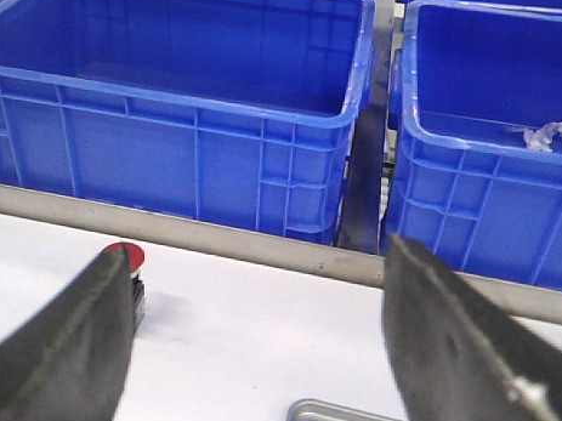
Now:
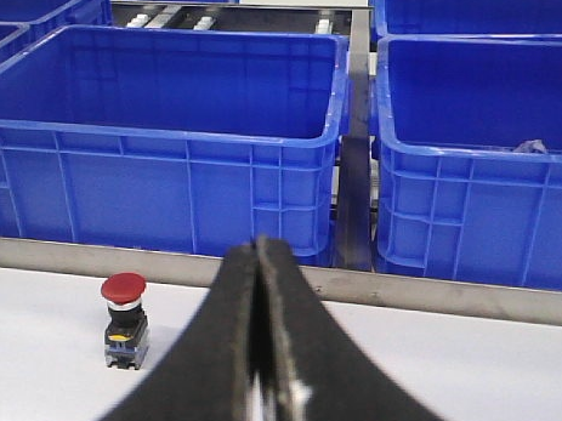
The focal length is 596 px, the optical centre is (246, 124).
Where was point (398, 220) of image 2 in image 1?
[411, 207]
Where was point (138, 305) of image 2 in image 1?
[137, 275]
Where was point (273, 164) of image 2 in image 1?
[286, 140]
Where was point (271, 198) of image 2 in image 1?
[280, 173]
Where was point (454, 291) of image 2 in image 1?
hidden
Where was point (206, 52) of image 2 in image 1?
[224, 1]
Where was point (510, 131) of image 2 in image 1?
[536, 112]
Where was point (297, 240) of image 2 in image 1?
[304, 216]
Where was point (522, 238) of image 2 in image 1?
[539, 237]
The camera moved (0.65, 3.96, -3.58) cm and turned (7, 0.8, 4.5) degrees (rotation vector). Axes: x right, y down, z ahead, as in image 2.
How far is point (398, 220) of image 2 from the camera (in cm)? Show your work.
Match in image 1: (411, 207)
Lens distortion: small
Without the rotation = (411, 207) rotated by (-7, -0.8, -4.5) degrees = (415, 269)
Disparity in y = 269 − 220 = 49 px
Pixels from centre = 269 − 124 = 145 px
Depth = (focal length × move down − pixels from centre × move ahead) / disparity = (596 × 3.96 − 145 × (-3.58)) / 49 = (2360.16 − (-519.1)) / 49 = 2879.26 / 49 = 58.8 cm
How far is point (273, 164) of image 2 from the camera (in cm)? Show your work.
Match in image 1: (286, 140)
Lens distortion: small
Without the rotation = (286, 140) rotated by (-7, -0.8, -4.5) degrees = (282, 210)
Disparity in y = 210 − 164 = 46 px
Pixels from centre = 210 − 124 = 86 px
Depth = (focal length × move down − pixels from centre × move ahead) / disparity = (596 × 3.96 − 86 × (-3.58)) / 46 = (2360.16 − (-307.88)) / 46 = 2668.04 / 46 = 58.0 cm
